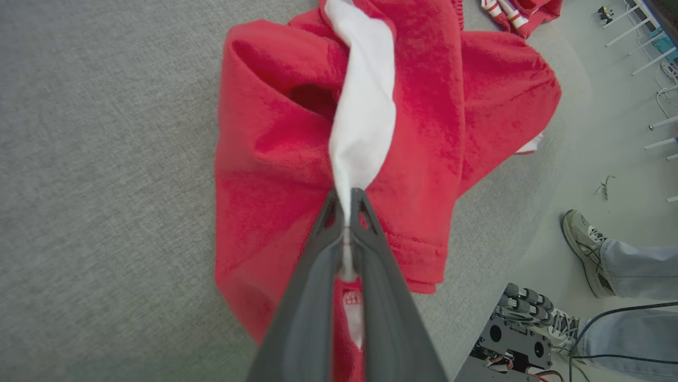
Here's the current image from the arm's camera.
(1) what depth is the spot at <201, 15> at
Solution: 5.7 inches.
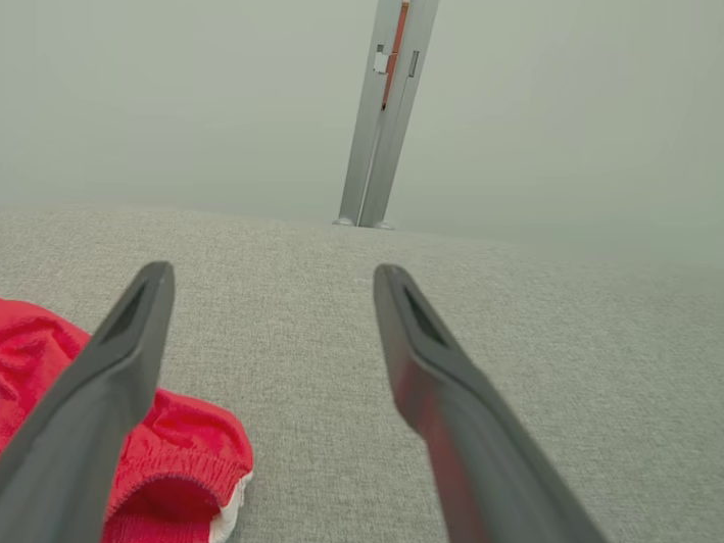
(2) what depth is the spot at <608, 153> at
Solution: 31.9 inches.
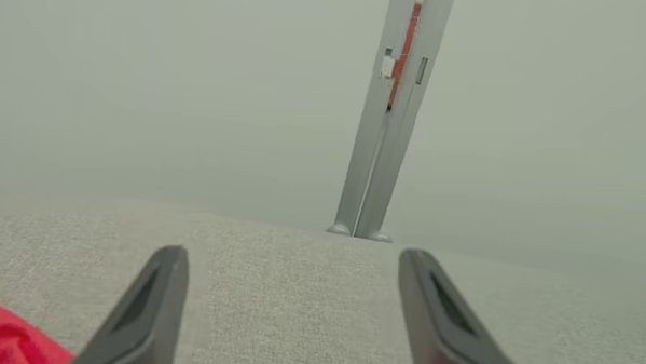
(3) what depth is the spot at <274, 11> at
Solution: 27.3 inches.
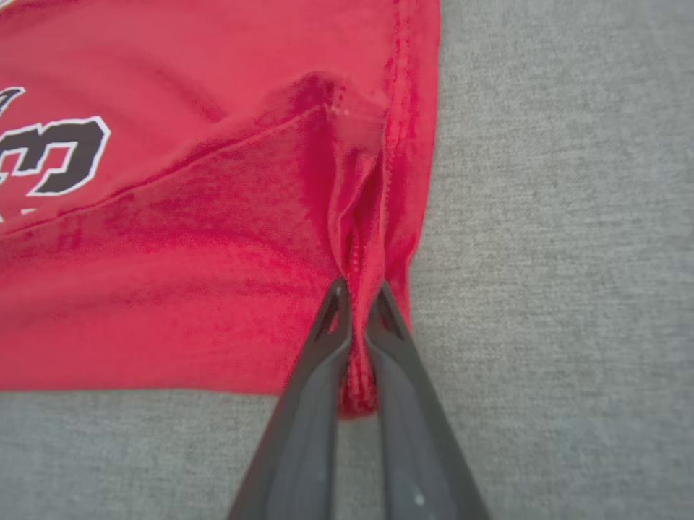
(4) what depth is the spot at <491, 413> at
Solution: 3.5 inches.
